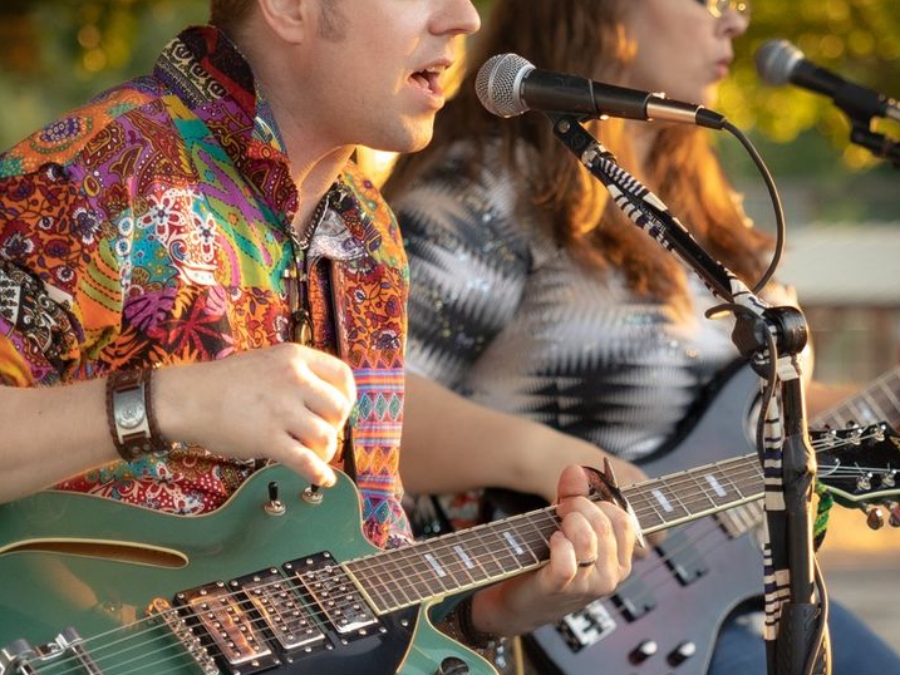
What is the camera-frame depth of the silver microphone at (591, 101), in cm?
296.5
